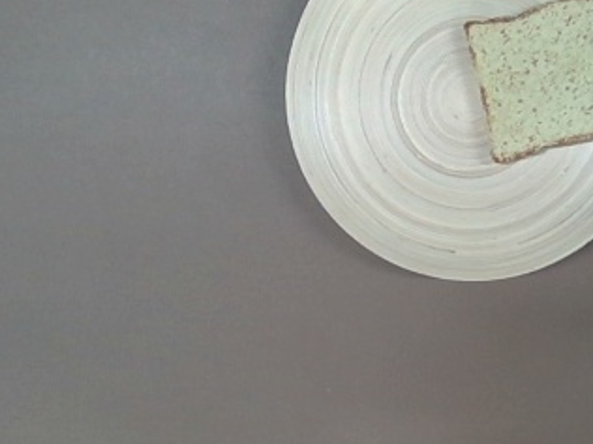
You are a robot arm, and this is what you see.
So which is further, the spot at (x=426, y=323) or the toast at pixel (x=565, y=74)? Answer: The spot at (x=426, y=323).
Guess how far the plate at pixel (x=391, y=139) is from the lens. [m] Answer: About 0.611m.
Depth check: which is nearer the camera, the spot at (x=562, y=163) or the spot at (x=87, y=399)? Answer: The spot at (x=562, y=163).
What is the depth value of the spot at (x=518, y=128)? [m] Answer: About 0.572m.
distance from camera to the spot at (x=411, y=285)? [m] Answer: About 0.648m.
